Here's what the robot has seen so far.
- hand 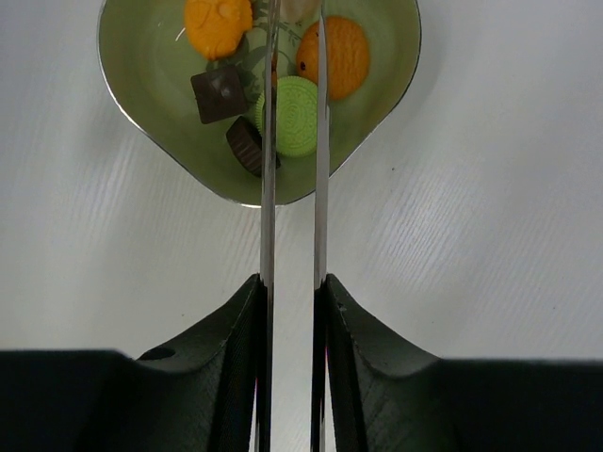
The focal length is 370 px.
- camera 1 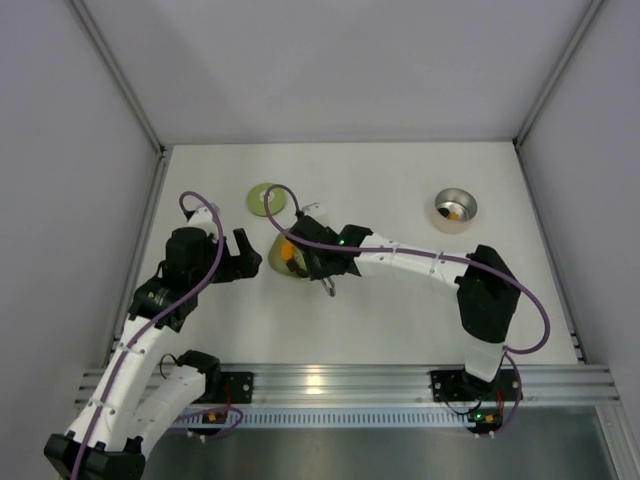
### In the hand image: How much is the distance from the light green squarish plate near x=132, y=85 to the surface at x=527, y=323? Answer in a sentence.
Measured point to point, the light green squarish plate near x=132, y=85 and the surface at x=527, y=323 are 28.7 centimeters apart.

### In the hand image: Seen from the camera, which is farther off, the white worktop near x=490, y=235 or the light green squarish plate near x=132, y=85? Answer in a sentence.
Between the white worktop near x=490, y=235 and the light green squarish plate near x=132, y=85, the one lying at greater depth is the white worktop.

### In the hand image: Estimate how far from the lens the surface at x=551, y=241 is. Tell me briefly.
The surface at x=551, y=241 is at a depth of 23.3 centimeters.

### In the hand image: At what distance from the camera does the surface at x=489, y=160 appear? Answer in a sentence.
The estimated depth of the surface at x=489, y=160 from the camera is 22.2 centimeters.

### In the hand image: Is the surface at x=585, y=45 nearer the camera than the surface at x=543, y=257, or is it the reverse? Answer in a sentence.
From the camera's viewpoint, the closer of the surface at x=585, y=45 and the surface at x=543, y=257 is the surface at x=585, y=45.

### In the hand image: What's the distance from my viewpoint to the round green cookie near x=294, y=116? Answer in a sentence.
The distance from the camera to the round green cookie near x=294, y=116 is 20.5 centimeters.

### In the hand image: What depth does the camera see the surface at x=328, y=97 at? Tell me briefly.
The surface at x=328, y=97 sits 20.1 centimeters from the camera.

